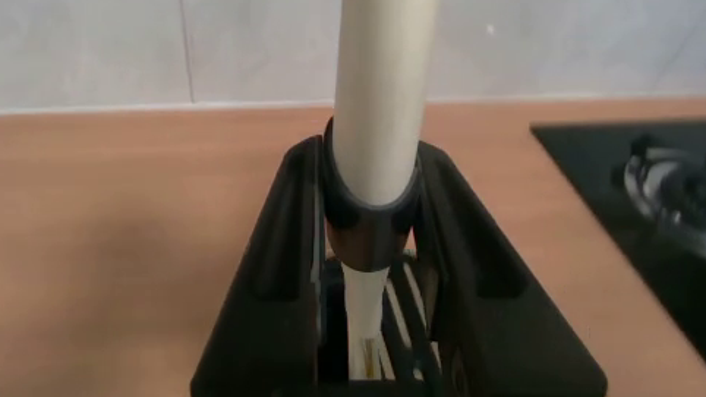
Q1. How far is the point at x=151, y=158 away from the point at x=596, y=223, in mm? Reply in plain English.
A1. The actual distance between the point at x=151, y=158 and the point at x=596, y=223 is close to 553 mm.

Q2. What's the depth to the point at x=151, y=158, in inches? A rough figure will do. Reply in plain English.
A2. Relative to the camera, the point at x=151, y=158 sits at a depth of 23 in.

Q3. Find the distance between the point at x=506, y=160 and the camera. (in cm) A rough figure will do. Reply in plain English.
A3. Looking through the camera, the point at x=506, y=160 is about 70 cm away.

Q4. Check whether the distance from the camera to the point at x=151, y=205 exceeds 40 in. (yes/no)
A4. no

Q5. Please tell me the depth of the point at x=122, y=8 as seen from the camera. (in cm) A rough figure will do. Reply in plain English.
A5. The point at x=122, y=8 is at a depth of 58 cm.

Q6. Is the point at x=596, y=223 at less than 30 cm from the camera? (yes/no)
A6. no

